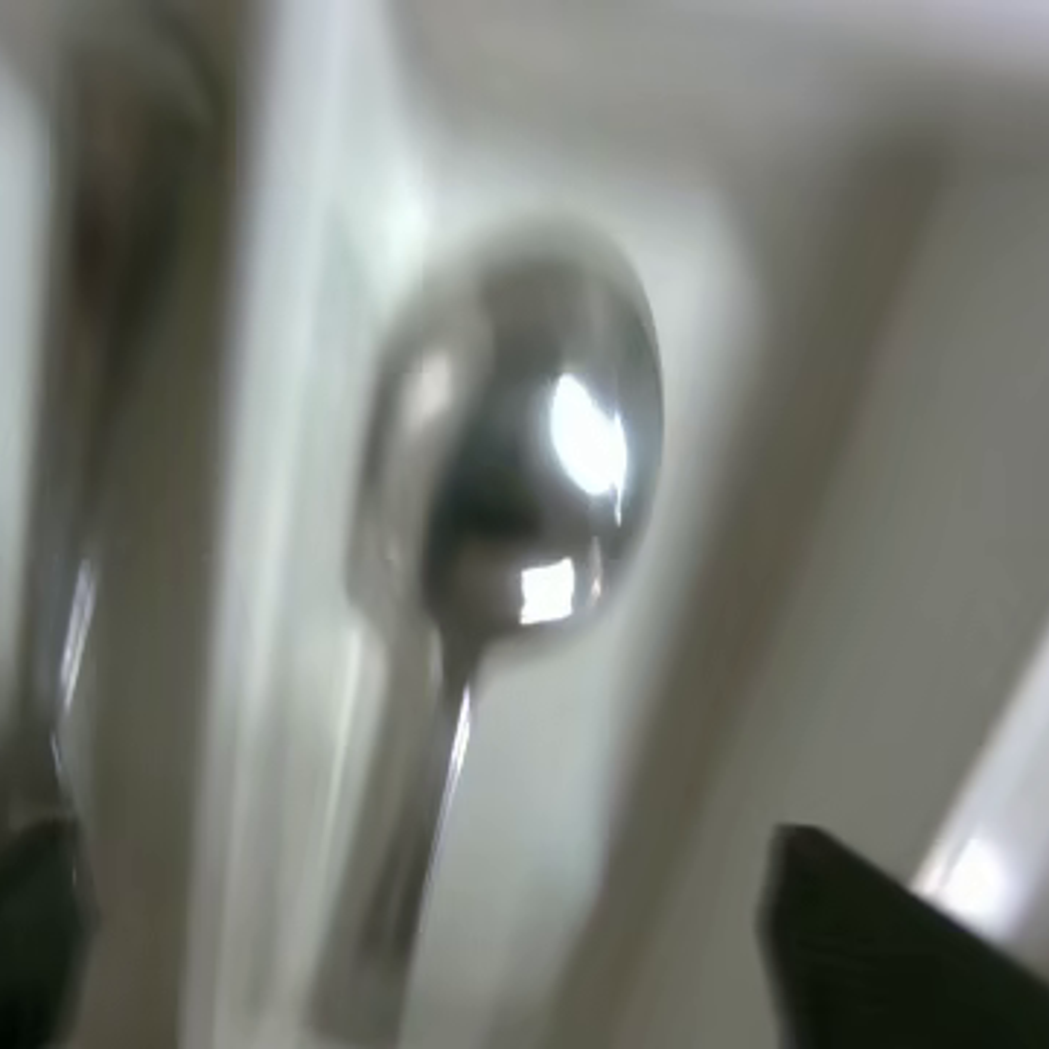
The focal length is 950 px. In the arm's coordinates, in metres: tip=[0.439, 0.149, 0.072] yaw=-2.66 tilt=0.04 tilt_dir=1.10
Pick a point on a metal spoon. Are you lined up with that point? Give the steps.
Metal spoon: at (517, 412)
Spot straight below the gripper: (431, 528)
Gap right in the picture ≈ 0.014 m
Gap up in the picture ≈ 0.021 m
Picture right, in the arm's axes = (cos(yaw), sin(yaw)) = (cos(-2.66), sin(-2.66)) = (-0.886, -0.463)
Picture up, in the arm's axes = (-sin(yaw), cos(yaw)) = (0.463, -0.886)
Move = gap right × picture right + gap up × picture up = 0.014 × (-0.886, -0.463) + 0.021 × (0.463, -0.886) = (-0.003, -0.025) m
New position = tip + move = (0.439, 0.149) + (-0.003, -0.025) = (0.436, 0.124) m
Distance to move = √((-0.003)² + (-0.025)²) = 0.025 m
Lined up (within 0.02 m)? 0.025 ≥ 0.02, so no
